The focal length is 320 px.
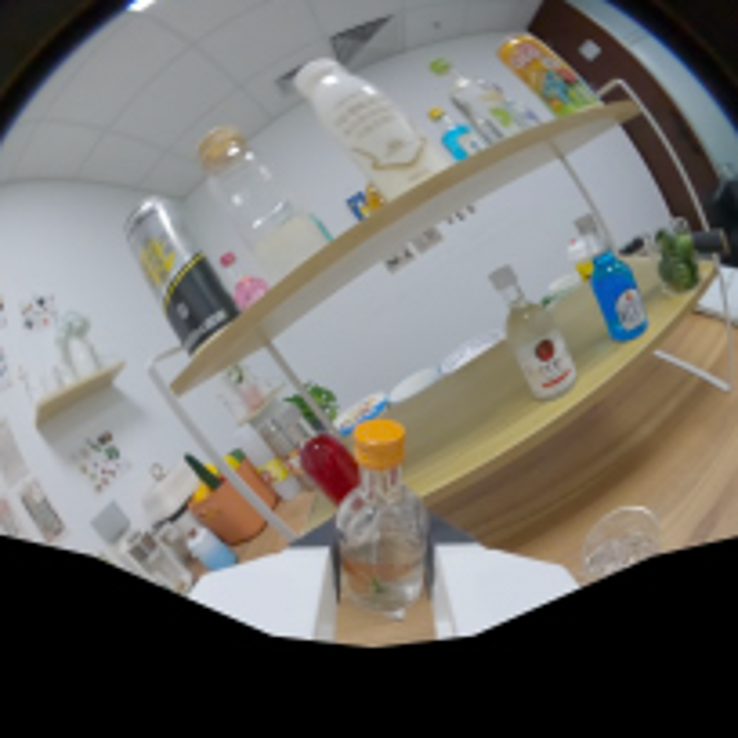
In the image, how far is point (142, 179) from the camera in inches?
52.09

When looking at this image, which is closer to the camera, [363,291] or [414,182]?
[414,182]

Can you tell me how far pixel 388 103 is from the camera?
0.15 meters

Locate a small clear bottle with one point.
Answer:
(385, 540)

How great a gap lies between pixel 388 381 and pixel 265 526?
155.2 cm

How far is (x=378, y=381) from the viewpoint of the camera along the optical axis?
7.066ft

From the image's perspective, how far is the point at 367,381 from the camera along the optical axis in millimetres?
2160

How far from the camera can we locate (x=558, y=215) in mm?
1695

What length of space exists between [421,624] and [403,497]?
0.27 meters

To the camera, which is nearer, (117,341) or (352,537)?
(352,537)

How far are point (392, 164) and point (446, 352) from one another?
195.6cm

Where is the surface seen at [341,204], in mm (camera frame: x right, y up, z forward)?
(-178, 1064, 1847)

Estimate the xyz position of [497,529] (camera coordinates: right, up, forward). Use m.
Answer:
(0.147, -0.187, 0.310)

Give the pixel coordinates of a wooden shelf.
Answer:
(421, 233)

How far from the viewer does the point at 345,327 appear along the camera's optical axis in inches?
81.37

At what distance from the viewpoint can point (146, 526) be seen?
674mm

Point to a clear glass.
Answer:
[620, 540]

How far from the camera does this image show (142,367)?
1.00m

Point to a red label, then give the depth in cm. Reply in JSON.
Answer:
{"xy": [540, 349], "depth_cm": 18.8}

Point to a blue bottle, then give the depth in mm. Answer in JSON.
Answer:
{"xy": [613, 294], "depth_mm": 174}

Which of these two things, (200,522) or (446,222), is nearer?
(200,522)

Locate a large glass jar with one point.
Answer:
(255,211)

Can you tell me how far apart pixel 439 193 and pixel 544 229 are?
83.81 inches
